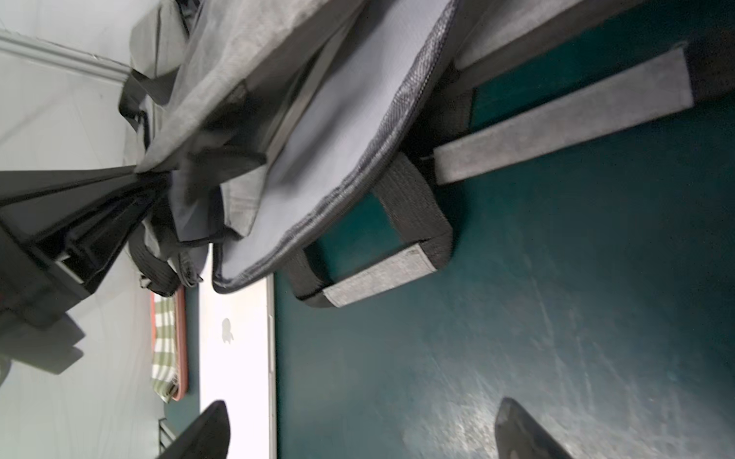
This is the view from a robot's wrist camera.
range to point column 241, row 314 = 39 cm
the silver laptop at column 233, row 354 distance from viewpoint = 40 cm
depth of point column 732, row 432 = 12 cm
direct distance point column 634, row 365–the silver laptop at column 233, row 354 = 39 cm
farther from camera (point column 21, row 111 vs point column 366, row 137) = point column 21, row 111
